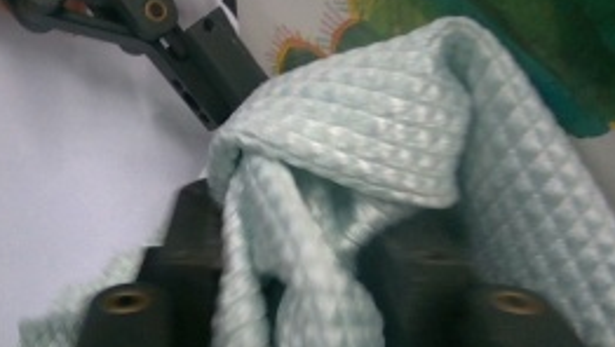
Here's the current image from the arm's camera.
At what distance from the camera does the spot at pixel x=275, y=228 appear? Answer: Somewhere near 6.6 centimeters.
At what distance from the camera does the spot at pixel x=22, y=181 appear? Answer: Somewhere near 13.2 centimeters.
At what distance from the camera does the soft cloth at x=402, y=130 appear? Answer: Somewhere near 7.1 centimeters.
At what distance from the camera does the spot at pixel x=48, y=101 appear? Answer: Somewhere near 14.7 centimeters.
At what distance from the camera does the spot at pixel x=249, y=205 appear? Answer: Somewhere near 7.0 centimeters.
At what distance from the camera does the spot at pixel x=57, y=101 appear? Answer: Somewhere near 14.7 centimeters.
